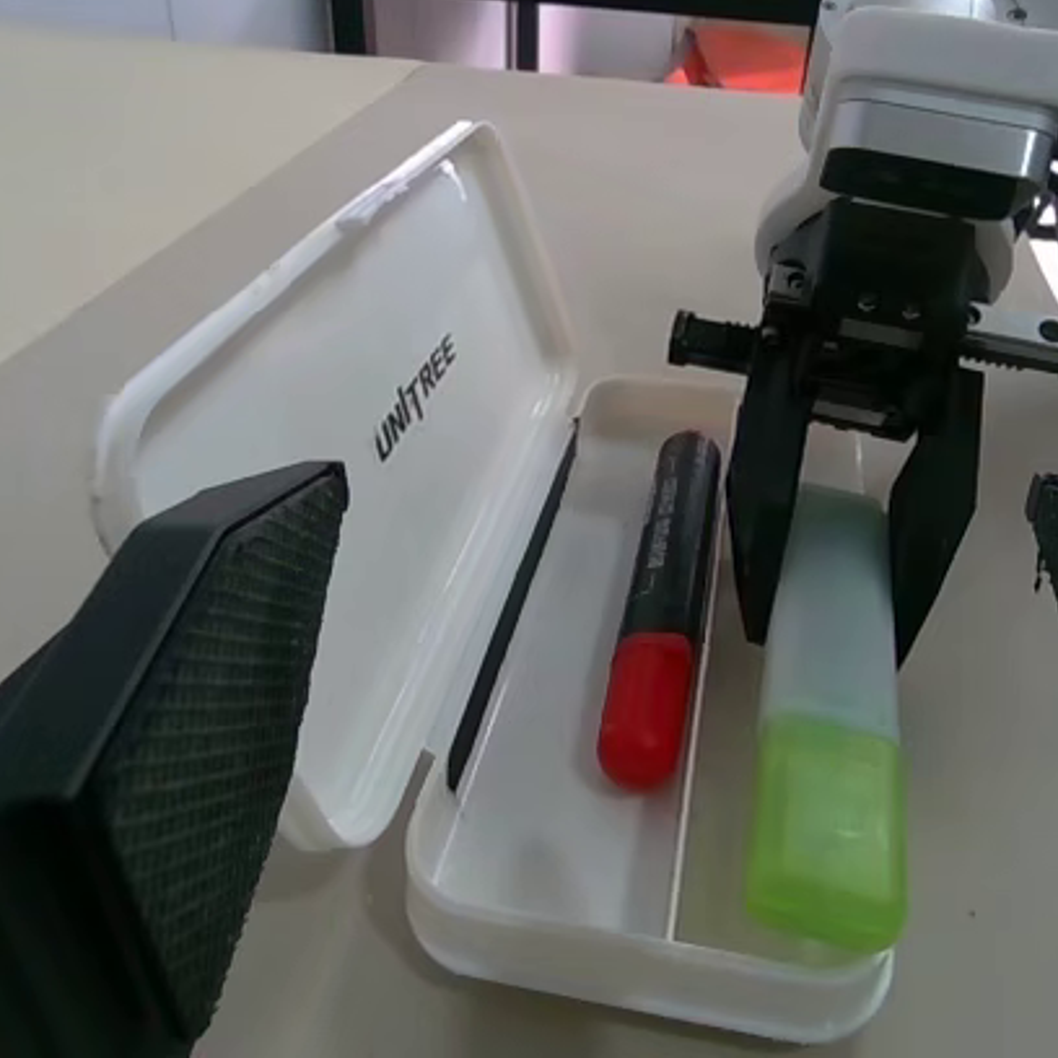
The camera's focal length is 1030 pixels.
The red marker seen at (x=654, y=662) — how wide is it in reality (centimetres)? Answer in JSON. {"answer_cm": 1.9}
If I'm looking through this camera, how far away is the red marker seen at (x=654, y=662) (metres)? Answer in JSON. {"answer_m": 0.217}
